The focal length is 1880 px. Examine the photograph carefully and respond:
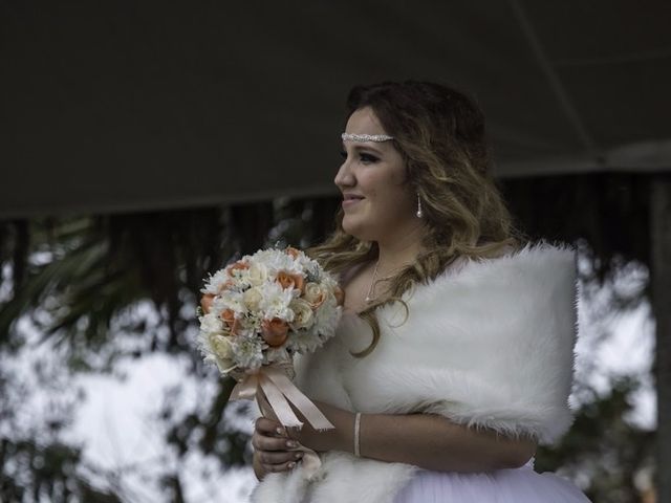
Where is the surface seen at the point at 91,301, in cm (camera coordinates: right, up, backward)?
(-138, -28, -1064)

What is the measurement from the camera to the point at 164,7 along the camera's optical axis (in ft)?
22.0

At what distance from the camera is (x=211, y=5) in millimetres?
6665

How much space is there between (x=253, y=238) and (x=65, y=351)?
4498 millimetres

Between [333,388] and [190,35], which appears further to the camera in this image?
[190,35]

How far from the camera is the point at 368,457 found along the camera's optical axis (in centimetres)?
417

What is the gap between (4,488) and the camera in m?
10.8

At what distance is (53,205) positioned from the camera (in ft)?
30.0

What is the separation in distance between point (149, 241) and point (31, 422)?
328cm

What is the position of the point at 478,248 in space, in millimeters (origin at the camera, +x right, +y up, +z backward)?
(328, 6, -4309)

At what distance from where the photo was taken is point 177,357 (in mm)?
12599

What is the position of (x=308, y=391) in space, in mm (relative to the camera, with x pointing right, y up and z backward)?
(-62, -326, -4381)

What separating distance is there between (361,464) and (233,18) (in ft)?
9.63

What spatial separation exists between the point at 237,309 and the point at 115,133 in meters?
4.21

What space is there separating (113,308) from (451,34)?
4799 mm

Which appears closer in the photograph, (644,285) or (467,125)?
(467,125)

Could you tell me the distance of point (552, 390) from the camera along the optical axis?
13.5 ft

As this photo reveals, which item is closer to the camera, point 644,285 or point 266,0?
point 266,0

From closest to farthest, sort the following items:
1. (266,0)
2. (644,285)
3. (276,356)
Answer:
(276,356), (266,0), (644,285)

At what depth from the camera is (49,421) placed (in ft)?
41.0

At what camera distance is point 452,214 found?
4.34 meters

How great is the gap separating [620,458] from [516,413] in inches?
528

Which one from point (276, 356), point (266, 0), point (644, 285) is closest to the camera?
point (276, 356)
